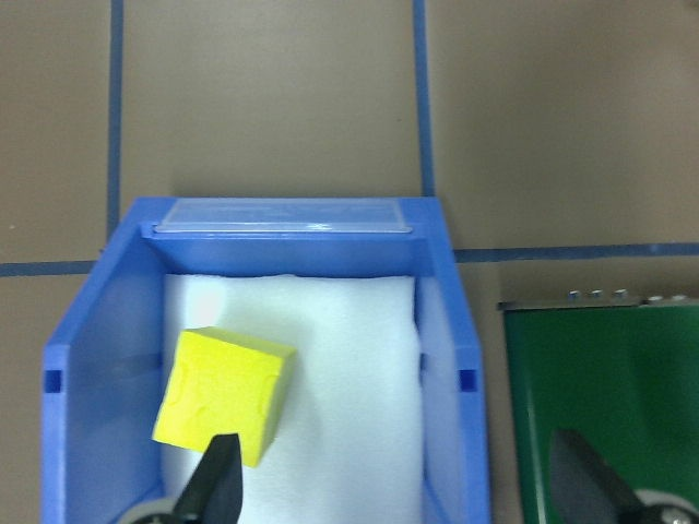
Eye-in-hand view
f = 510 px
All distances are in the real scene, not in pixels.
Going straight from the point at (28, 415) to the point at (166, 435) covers 0.16 m.
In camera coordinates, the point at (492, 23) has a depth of 0.40 m.
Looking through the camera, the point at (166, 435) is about 0.28 m away.
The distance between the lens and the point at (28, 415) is 0.37 m.
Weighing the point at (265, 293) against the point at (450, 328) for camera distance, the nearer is the point at (450, 328).
